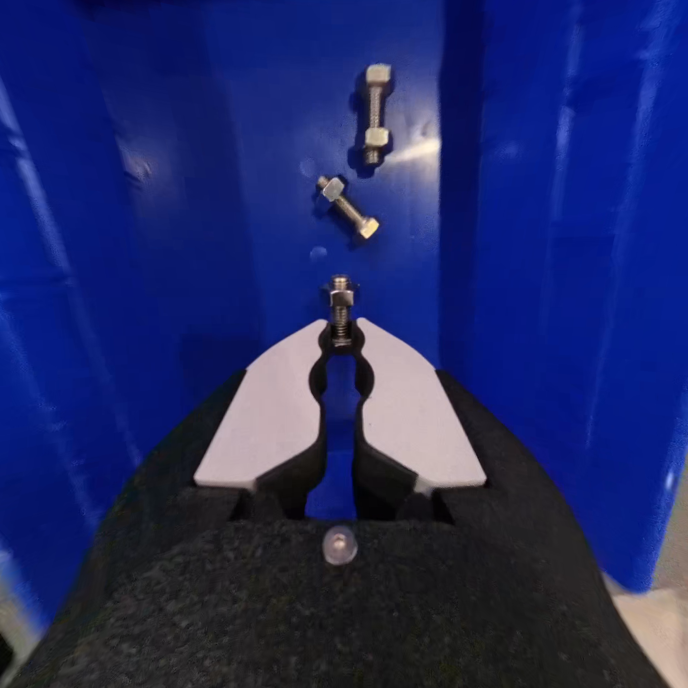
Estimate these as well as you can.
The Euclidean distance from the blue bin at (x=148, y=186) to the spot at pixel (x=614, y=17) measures 193 millimeters.
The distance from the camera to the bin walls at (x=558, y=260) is 117 millimeters.
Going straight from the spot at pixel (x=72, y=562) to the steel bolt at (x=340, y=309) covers 140 millimeters.
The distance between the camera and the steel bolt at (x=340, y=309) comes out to 130 millimeters.
